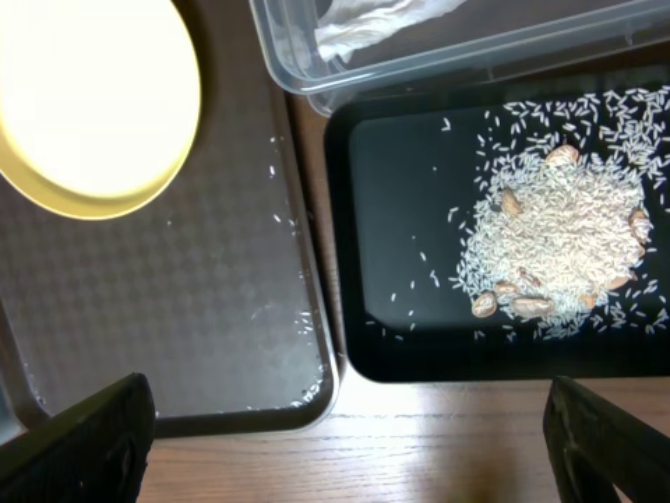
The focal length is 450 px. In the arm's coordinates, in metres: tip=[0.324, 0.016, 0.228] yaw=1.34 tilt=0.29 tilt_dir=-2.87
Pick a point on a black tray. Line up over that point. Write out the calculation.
Black tray: at (392, 203)
Spot straight below the gripper: (391, 240)
Gap right in the picture ≈ 0.001 m
Gap up in the picture ≈ 0.027 m
Picture right, in the arm's axes = (cos(yaw), sin(yaw)) = (cos(1.34), sin(1.34)) = (0.229, 0.973)
Picture up, in the arm's axes = (-sin(yaw), cos(yaw)) = (-0.973, 0.229)
Move = gap right × picture right + gap up × picture up = 0.001 × (0.229, 0.973) + 0.027 × (-0.973, 0.229) = (-0.026, 0.007) m
New position = tip + move = (0.324, 0.016) + (-0.026, 0.007) = (0.298, 0.023) m
Length of the move = √((-0.026)² + 0.007²) = 0.027 m
Lined up before moving (within 0.02 m)? 0.027 ≥ 0.02, so no
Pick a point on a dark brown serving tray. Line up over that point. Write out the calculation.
Dark brown serving tray: at (169, 292)
Spot straight below the gripper: (391, 240)
Gap right in the picture ≈ -0.176 m
Gap up in the picture ≈ -0.047 m
Picture right, in the arm's axes = (cos(yaw), sin(yaw)) = (cos(1.34), sin(1.34)) = (0.229, 0.973)
Picture up, in the arm's axes = (-sin(yaw), cos(yaw)) = (-0.973, 0.229)
Move = gap right × picture right + gap up × picture up = -0.176 × (0.229, 0.973) + (-0.047) × (-0.973, 0.229) = (0.005, -0.182) m
New position = tip + move = (0.324, 0.016) + (0.005, -0.182) = (0.329, -0.166) m
Length of the move = √(0.005² + (-0.182)²) = 0.182 m
Lined up before moving (within 0.02 m)? 0.182 ≥ 0.02, so no
